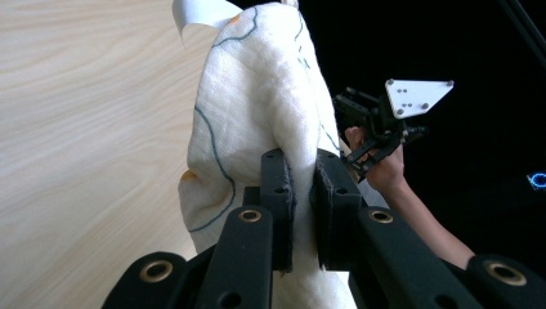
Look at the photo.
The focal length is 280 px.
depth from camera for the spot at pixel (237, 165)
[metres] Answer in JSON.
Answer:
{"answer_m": 0.119}
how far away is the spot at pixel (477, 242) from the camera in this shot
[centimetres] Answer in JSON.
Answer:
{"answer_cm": 126.5}
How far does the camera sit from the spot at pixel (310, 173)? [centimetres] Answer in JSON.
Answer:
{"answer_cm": 9.4}
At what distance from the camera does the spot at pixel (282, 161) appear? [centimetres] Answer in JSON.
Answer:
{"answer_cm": 9.7}
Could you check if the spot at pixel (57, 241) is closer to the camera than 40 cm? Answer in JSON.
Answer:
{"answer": true}
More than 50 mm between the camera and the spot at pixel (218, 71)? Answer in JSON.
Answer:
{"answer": true}
